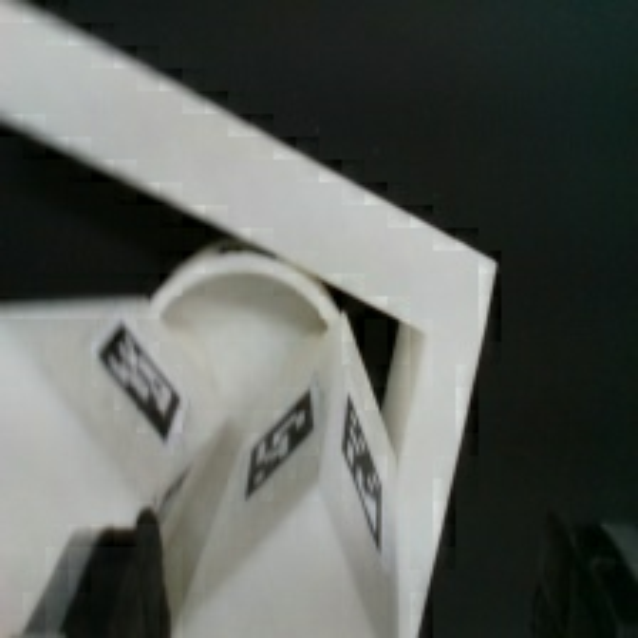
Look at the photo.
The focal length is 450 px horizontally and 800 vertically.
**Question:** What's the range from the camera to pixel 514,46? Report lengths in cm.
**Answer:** 17.2 cm

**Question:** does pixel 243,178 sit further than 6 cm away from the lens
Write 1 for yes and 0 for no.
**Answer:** 1

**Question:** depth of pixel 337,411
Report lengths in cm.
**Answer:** 11.4 cm

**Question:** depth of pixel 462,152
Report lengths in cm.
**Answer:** 17.4 cm

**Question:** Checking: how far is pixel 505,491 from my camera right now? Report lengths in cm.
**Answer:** 19.3 cm

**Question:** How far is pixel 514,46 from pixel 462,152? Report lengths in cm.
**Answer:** 2.9 cm

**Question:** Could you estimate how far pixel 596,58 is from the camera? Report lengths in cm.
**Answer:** 17.5 cm

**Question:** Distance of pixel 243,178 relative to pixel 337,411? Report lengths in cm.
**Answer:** 5.3 cm

